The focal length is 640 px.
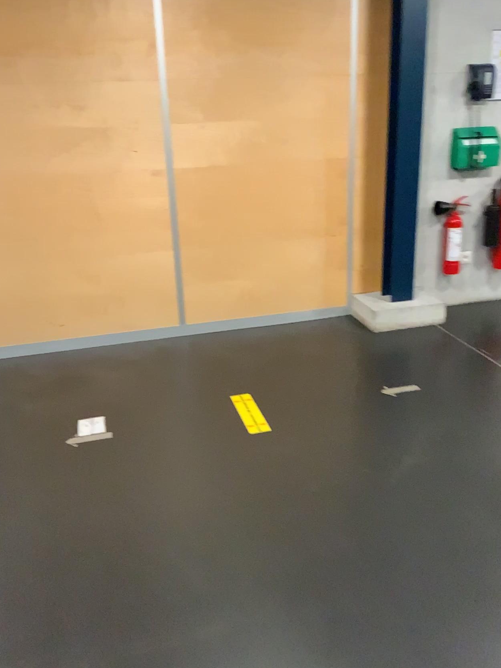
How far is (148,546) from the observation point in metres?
2.23

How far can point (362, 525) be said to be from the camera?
229 cm

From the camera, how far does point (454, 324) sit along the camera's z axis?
13.4ft

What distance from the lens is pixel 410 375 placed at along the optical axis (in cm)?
344

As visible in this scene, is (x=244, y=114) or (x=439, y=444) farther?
(x=244, y=114)

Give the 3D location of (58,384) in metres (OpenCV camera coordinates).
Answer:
(-1.05, 0.28, 3.52)

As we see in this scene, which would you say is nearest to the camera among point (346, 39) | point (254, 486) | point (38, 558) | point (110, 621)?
point (110, 621)

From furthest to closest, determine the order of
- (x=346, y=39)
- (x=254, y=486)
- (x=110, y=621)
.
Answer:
(x=346, y=39) > (x=254, y=486) > (x=110, y=621)

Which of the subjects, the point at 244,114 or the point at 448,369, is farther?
the point at 244,114

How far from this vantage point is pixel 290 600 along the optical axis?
1974 millimetres

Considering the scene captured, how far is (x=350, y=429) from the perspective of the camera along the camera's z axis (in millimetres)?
2934

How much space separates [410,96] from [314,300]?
1.41 metres

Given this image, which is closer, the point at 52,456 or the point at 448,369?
the point at 52,456

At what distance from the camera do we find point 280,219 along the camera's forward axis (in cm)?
402

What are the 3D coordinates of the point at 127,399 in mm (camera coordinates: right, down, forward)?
(-628, 335, 3297)

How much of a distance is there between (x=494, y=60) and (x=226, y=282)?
219cm

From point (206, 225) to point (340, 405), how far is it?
57.7 inches

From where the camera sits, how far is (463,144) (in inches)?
158

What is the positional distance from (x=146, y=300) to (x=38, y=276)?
2.14 ft

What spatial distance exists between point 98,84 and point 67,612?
271 cm

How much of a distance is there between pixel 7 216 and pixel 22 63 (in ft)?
2.74

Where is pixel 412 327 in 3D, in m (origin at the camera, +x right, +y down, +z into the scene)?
(1.05, -0.04, 4.09)

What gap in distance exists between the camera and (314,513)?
2.36 meters
